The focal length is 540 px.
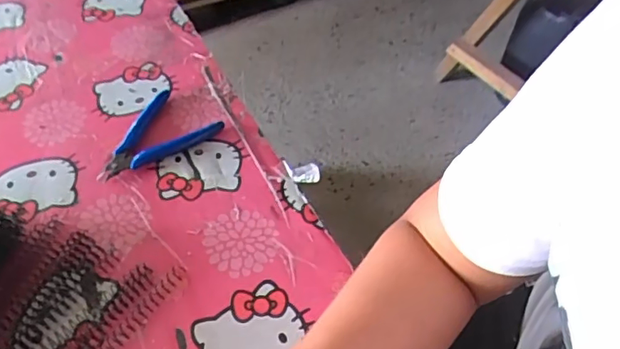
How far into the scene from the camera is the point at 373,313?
0.333m

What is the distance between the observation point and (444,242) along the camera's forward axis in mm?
364

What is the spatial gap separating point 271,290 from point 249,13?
197.7cm

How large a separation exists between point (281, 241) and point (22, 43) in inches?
16.93

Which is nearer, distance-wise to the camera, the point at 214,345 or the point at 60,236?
the point at 214,345

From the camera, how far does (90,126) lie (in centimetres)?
55.0

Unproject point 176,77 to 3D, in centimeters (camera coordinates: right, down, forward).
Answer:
(-14.7, -10.6, 59.6)

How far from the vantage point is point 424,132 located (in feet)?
5.701

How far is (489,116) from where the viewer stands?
173.0 centimetres

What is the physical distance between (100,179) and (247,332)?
20.8 centimetres

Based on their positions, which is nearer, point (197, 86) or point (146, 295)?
point (146, 295)

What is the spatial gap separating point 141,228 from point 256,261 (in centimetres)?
10.7

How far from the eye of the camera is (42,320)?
409 mm

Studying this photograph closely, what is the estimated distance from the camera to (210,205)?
0.482 metres

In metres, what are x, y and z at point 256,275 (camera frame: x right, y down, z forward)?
(-0.043, 0.081, 0.438)

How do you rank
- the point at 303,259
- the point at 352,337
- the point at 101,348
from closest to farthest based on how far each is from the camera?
the point at 352,337
the point at 101,348
the point at 303,259

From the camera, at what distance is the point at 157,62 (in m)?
0.615

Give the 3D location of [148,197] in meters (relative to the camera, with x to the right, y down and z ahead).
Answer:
(-0.146, 0.021, 0.490)

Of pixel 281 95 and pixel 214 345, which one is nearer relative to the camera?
pixel 214 345

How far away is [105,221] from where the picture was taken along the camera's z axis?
1.560ft

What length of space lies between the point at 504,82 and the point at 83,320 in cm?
137.3

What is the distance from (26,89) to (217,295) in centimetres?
34.8

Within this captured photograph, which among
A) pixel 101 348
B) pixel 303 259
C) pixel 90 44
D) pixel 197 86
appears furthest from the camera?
pixel 90 44
